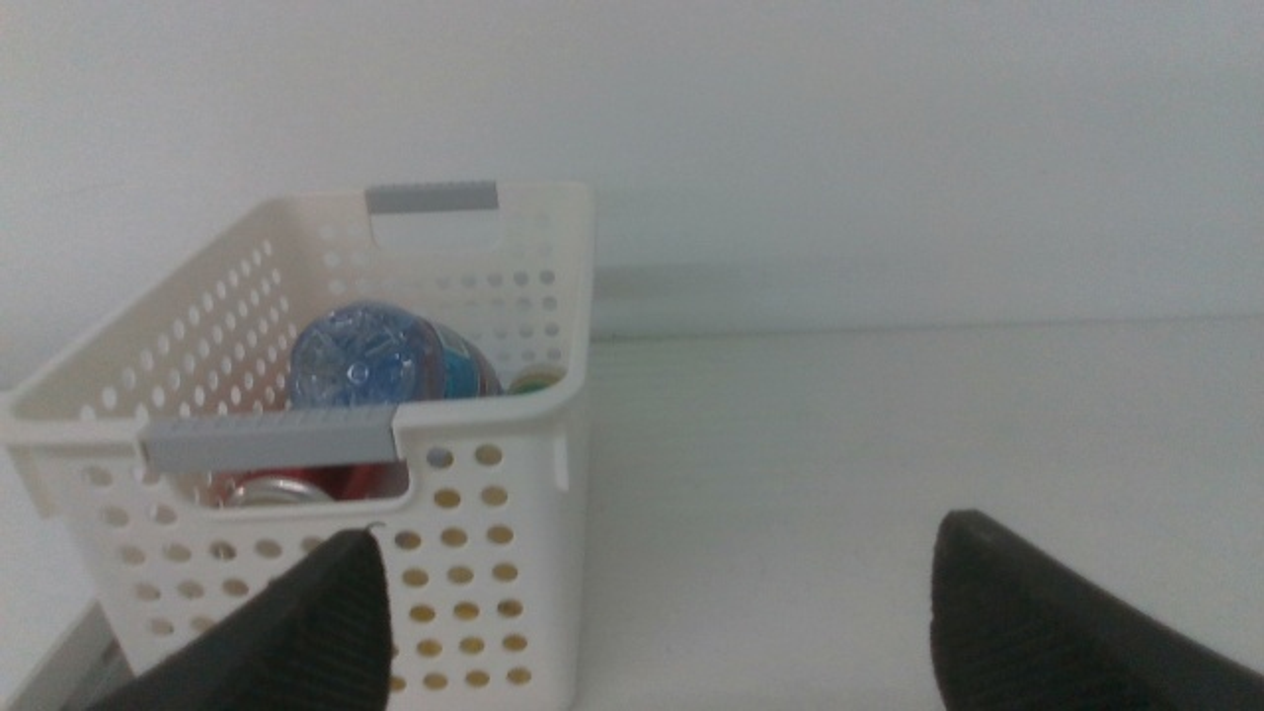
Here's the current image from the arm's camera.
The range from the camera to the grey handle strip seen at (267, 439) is 25 cm.
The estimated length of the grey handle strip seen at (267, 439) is 7 cm.
